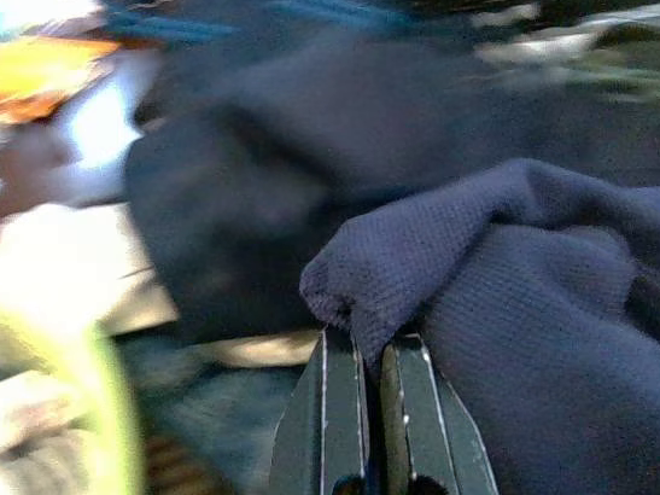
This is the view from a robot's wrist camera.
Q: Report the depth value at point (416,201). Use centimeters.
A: Roughly 10 cm
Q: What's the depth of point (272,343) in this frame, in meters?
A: Roughly 0.20 m
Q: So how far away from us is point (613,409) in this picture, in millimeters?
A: Roughly 77 mm
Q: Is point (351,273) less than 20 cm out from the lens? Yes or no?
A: Yes
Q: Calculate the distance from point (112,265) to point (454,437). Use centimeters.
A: Roughly 19 cm
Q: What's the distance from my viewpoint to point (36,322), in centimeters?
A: Roughly 22 cm
